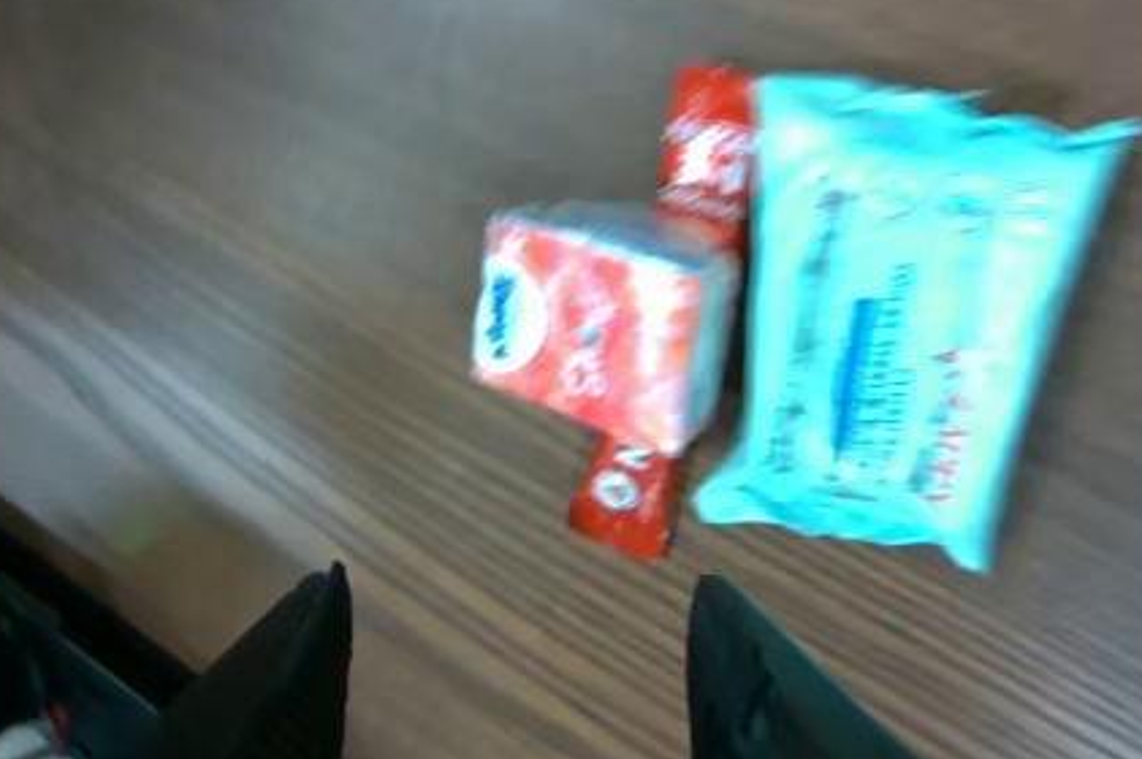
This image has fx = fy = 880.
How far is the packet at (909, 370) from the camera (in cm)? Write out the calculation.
Physical size ≈ 11.9 cm
Edge pixels: (882, 542), (954, 95)
Size in the image = √((954 − 882)² + (542 − 95)²) = 453 px
Depth = focal length × physical size ÷ size in the image = 880 × 11.9 ÷ 453 = 23.1 cm
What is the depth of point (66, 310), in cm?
37.9
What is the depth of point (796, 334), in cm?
22.9
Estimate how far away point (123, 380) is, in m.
0.376
